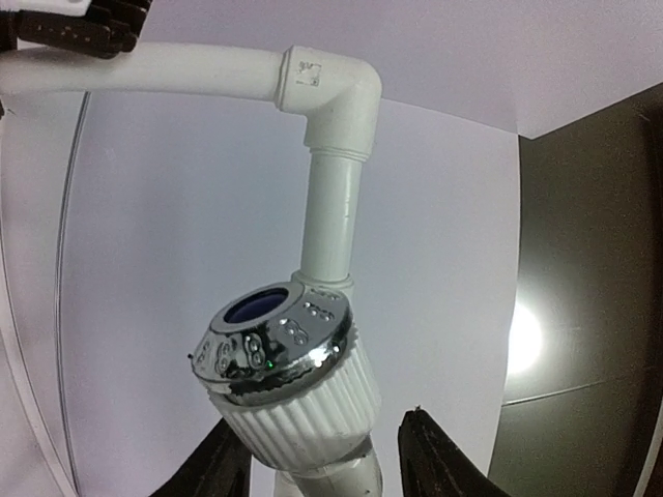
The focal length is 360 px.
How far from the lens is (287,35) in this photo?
469 millimetres

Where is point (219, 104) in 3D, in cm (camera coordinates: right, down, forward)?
(-19.1, -26.5, 59.6)

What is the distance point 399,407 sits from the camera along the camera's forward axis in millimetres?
653

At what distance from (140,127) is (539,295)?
0.96m

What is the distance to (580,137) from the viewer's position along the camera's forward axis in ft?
2.74

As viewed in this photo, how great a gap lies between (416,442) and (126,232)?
2.001 feet

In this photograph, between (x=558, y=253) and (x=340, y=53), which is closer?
(x=340, y=53)

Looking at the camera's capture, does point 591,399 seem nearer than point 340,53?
No

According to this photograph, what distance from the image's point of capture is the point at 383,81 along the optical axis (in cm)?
58.9

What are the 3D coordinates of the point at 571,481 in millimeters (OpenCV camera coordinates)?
(847, 797, 832)

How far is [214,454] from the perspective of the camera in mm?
68

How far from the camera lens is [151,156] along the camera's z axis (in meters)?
0.57

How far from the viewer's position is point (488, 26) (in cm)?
38.8

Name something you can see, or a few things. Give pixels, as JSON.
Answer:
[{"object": "white faucet", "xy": [295, 399]}, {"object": "chrome cap", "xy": [271, 337]}, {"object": "ribbed collar", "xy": [306, 419]}]

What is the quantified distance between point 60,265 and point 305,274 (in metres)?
0.58

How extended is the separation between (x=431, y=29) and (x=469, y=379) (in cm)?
66.5

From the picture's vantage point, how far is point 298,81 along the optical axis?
0.14m

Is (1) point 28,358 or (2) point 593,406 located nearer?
(1) point 28,358
